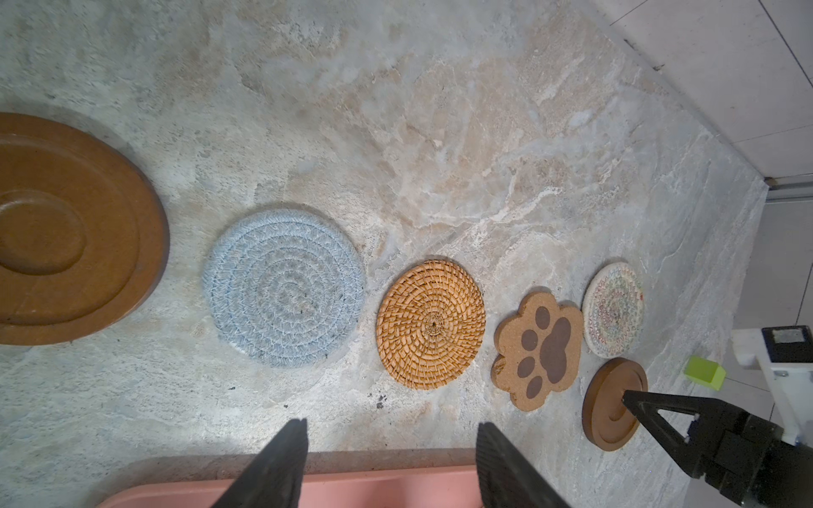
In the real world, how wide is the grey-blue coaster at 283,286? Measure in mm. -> 105 millimetres
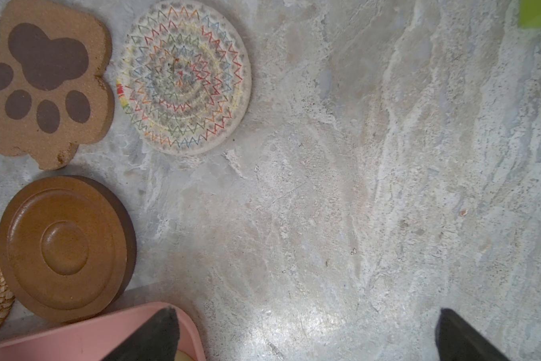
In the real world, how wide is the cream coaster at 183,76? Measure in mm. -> 108 millimetres
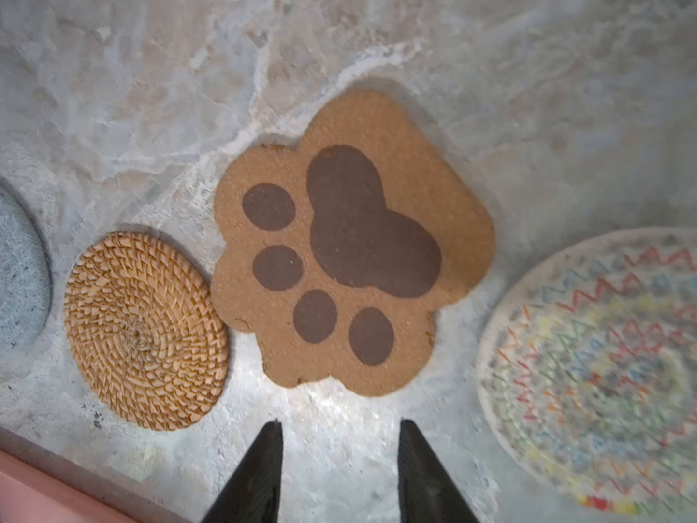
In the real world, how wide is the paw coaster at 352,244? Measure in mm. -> 117 millimetres
